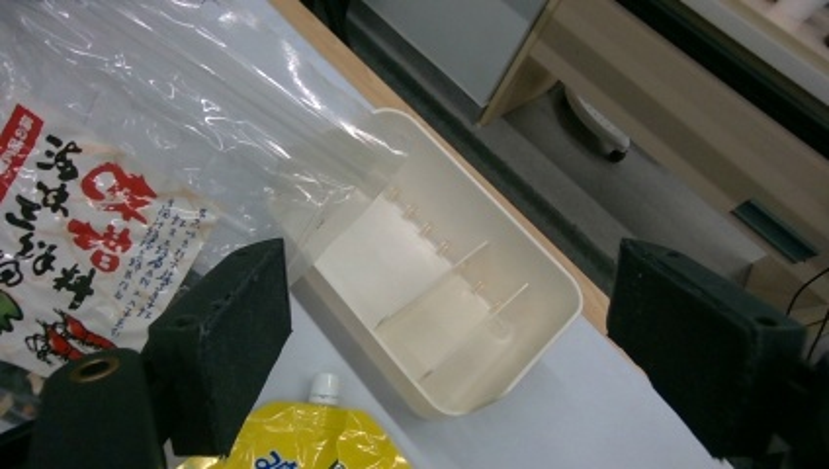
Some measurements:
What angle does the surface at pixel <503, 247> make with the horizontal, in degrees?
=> 87°.
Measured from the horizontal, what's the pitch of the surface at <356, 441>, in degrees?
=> 7°.
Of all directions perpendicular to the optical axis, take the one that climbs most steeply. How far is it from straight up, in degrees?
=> 47°.
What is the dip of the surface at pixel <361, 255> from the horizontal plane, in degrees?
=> 4°.
